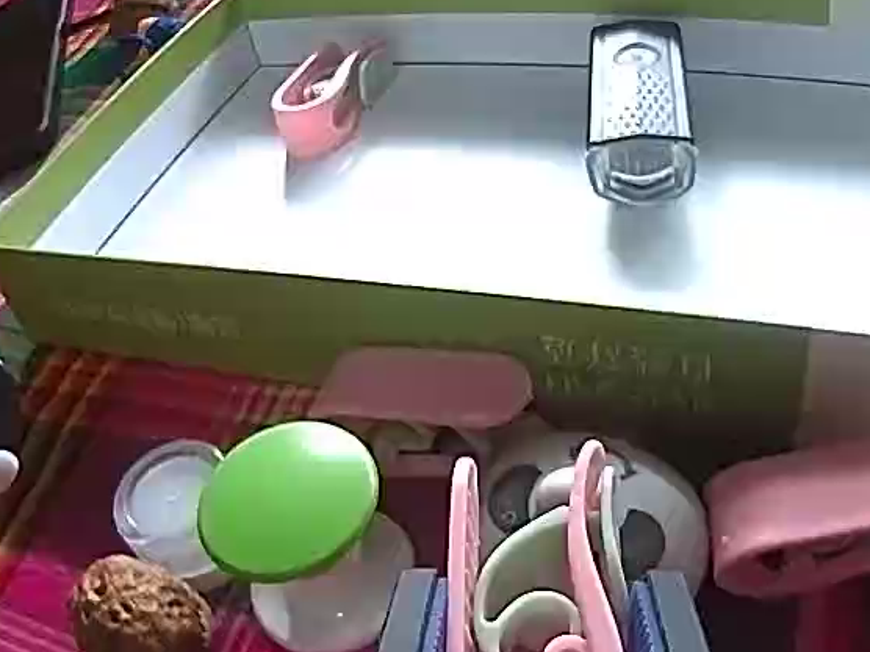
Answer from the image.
Operator: Seen through the back of a slide of this image, which side holds the walnut seen at [143, 626], left or right?
Robot: right
Operator: Which way would you flick the wide pink clip seen at [848, 512], left or right from the camera's view, to shrink its gap to the black light seen at [634, 110]?
Robot: left
Operator: If the black light seen at [634, 110] were packed so it is in the same image column as the wide pink clip seen at [848, 512], would that mean pushing it right?
Robot: yes
Operator: Suppose you tipped the photo onto its side so its top edge faced right. Which of the walnut seen at [143, 626] or the black light seen at [634, 110] would sit nearer the left edge?
Robot: the walnut
Operator: Which fits the blank to make this false, closer to or farther from: 'the walnut seen at [143, 626] is ___ the camera than the black light seen at [634, 110]'?
Robot: farther from
